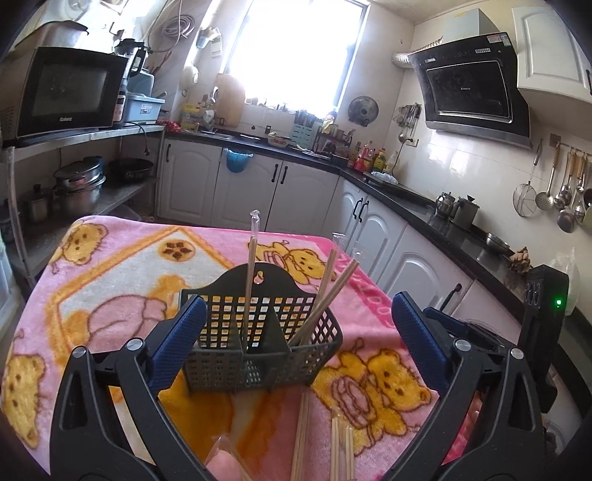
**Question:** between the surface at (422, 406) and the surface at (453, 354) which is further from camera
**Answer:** The surface at (422, 406).

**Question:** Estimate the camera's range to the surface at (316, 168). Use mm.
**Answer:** 1513 millimeters.

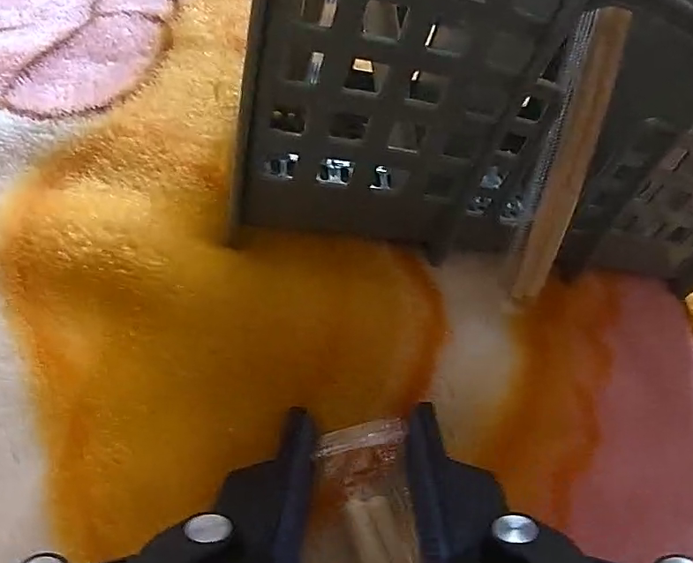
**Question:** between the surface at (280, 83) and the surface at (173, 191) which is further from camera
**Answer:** The surface at (173, 191).

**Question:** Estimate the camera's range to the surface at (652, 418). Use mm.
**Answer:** 144 millimeters.

